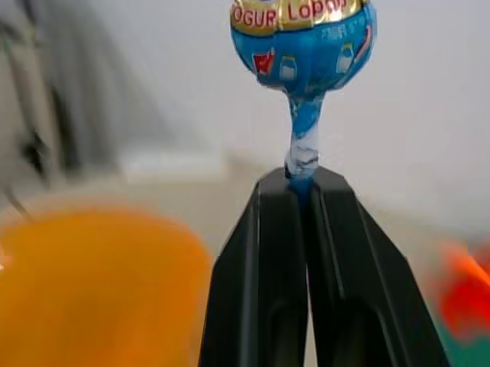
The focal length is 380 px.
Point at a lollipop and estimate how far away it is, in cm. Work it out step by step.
Location: (302, 16)
Opposite edges: (264, 85), (372, 41)
Apparent size = √((372 − 264)² + (85 − 41)²) = 117 px
Physical size ≈ 2.6 cm
Distance = focal length × physical size ÷ apparent size = 380 × 2.6 ÷ 117 = 8.4 cm
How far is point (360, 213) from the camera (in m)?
0.073
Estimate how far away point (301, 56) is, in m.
0.080
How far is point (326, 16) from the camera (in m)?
0.079
